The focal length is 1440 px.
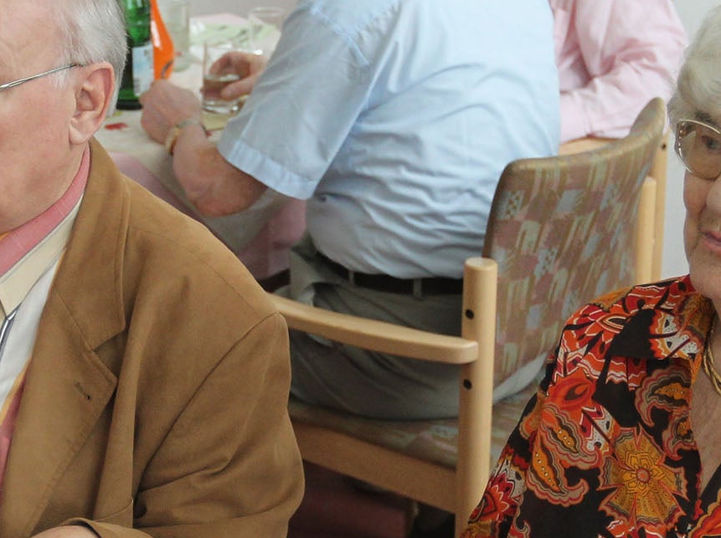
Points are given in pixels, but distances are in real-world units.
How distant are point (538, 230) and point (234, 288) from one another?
0.71m

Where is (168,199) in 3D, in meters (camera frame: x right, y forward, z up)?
(-0.35, 2.63, 0.13)

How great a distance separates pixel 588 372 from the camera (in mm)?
1432

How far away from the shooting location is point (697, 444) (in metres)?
1.36

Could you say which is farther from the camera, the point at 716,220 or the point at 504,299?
the point at 504,299

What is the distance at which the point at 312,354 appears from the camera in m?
2.39

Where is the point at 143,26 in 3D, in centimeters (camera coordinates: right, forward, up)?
(-46, 308, 51)

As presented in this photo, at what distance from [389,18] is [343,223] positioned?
0.37 m

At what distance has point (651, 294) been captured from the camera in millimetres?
1472

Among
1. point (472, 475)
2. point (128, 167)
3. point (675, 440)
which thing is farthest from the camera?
point (128, 167)

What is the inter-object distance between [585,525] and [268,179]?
1.15 metres

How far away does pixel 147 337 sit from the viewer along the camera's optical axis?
4.95 ft

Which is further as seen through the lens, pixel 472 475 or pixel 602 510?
pixel 472 475

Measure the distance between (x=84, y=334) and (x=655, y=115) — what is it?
1.16m

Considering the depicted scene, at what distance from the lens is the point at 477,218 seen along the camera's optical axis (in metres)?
2.49

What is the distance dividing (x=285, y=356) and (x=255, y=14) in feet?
6.86

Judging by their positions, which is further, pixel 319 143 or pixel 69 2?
pixel 319 143

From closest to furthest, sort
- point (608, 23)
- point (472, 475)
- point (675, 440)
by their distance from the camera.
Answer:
point (675, 440) < point (472, 475) < point (608, 23)

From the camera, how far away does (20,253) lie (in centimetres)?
159

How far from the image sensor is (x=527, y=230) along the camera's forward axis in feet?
6.93

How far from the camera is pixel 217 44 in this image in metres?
3.40

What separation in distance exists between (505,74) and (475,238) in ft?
0.92

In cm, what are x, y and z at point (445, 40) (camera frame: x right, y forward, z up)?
(14, 236, 37)
